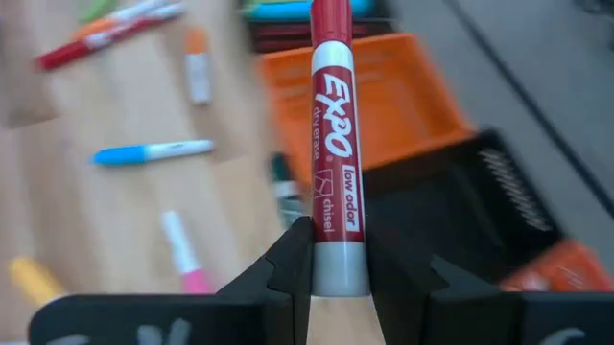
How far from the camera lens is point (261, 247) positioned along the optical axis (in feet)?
0.804

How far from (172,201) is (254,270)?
20.2 centimetres

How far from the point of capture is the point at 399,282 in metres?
0.071

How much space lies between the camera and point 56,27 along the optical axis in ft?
0.927

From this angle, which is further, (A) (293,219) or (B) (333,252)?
(A) (293,219)

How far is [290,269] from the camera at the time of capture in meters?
0.068

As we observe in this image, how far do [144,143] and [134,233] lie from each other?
0.076 m

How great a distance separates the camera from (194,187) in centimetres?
25.3

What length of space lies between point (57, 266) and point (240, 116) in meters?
0.178

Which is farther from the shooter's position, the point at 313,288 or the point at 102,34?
the point at 102,34

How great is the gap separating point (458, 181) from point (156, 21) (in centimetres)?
33.4

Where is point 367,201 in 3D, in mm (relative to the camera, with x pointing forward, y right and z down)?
(273, 53, 25)

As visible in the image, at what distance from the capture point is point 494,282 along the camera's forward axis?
0.759 feet

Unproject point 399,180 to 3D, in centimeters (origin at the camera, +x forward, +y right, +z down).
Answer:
(27.1, 8.0, 0.6)

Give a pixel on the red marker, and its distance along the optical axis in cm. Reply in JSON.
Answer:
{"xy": [336, 144], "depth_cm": 10.4}

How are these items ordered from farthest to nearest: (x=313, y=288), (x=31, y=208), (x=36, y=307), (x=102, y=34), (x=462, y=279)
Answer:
1. (x=102, y=34)
2. (x=31, y=208)
3. (x=36, y=307)
4. (x=313, y=288)
5. (x=462, y=279)

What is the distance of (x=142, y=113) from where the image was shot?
0.268 meters

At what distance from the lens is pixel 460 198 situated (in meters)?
0.293
